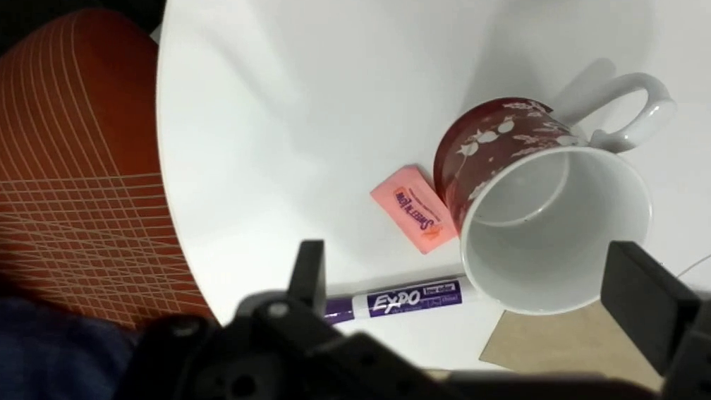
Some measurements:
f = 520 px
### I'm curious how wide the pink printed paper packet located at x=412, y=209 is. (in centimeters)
About 3.3 centimeters.

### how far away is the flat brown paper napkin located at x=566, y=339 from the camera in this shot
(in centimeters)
Depth: 39.5 centimeters.

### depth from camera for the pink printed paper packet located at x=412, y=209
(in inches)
Roughly 13.2 inches.

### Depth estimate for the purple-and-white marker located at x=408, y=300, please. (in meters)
It's about 0.355 meters away.

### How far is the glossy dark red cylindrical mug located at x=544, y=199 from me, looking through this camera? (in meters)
The depth is 0.341 meters.

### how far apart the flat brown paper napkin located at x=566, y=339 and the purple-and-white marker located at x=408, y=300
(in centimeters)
The distance is about 13.6 centimeters.

